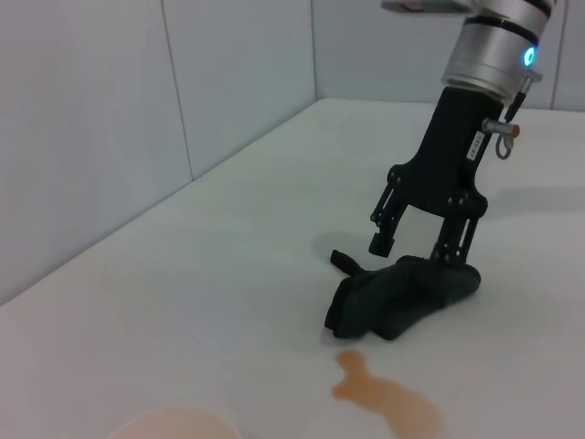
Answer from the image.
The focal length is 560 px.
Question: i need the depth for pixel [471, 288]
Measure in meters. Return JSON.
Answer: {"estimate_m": 0.463}

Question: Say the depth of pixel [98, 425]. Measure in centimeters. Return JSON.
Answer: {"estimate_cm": 37.6}

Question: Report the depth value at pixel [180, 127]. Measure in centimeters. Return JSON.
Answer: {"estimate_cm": 68.6}

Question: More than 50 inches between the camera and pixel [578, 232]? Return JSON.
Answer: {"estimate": false}

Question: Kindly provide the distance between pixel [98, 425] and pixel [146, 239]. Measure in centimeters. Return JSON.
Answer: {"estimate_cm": 25.5}

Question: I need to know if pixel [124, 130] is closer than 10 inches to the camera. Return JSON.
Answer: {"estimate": false}

